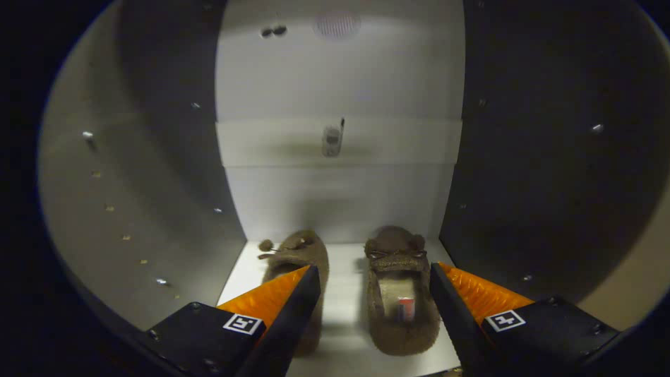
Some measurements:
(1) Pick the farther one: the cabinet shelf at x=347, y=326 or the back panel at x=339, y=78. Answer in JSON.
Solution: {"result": "back panel"}
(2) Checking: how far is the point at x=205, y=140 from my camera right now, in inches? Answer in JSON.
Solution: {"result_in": 10.8}
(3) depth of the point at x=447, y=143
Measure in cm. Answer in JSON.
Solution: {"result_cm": 28.8}
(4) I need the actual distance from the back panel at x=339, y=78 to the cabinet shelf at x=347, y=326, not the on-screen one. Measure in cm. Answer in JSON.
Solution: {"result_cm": 34.4}
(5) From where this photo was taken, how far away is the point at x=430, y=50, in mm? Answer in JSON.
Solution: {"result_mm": 230}
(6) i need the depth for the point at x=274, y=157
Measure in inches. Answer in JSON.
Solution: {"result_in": 12.5}
